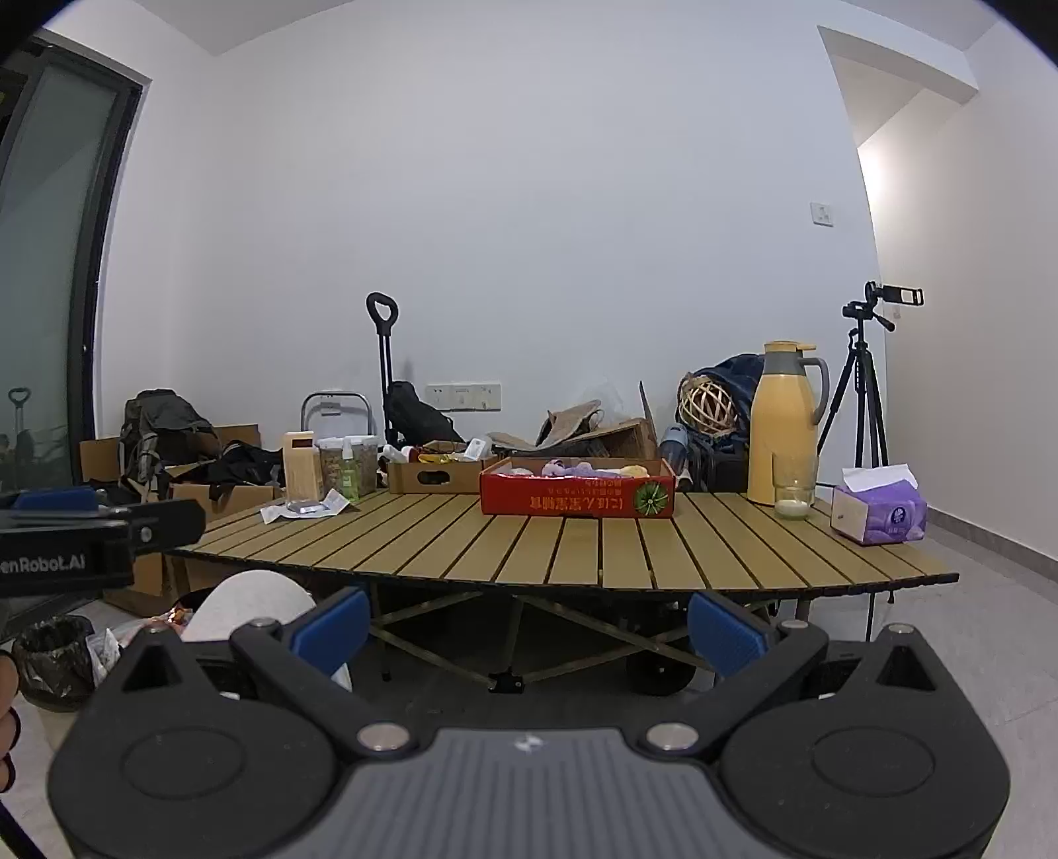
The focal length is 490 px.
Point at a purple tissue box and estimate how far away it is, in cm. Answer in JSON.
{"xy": [883, 514], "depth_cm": 56.9}
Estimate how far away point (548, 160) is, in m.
1.461
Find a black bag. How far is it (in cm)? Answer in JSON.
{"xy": [413, 419], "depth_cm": 141.0}
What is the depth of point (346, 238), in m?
1.589
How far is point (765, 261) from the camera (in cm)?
141.9
